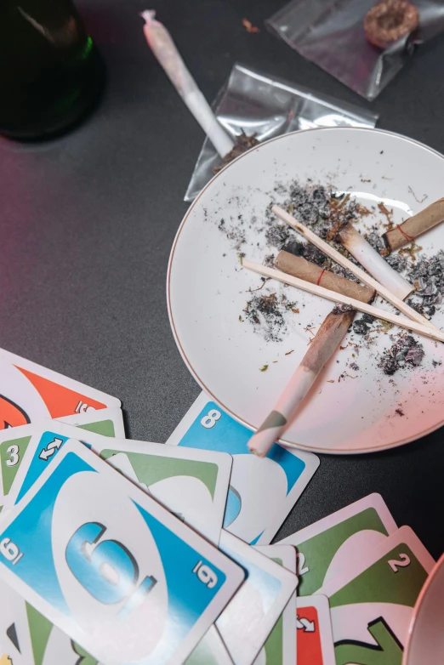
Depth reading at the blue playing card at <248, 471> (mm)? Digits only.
265

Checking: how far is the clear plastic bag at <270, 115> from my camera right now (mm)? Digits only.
303

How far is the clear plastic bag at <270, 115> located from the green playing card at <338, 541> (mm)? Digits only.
202

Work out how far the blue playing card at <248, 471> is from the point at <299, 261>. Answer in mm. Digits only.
93

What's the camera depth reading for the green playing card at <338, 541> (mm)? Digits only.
256

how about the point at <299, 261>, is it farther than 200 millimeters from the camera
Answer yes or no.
yes

